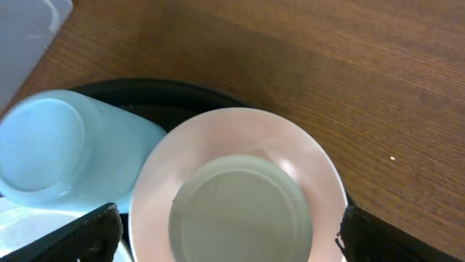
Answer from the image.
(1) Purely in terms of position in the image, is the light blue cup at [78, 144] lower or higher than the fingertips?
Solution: Higher.
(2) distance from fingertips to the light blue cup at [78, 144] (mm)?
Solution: About 76 mm.
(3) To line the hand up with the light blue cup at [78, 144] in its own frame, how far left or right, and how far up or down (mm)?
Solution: Left: 69 mm and up: 21 mm.
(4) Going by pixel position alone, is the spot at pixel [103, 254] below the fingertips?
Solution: Yes.
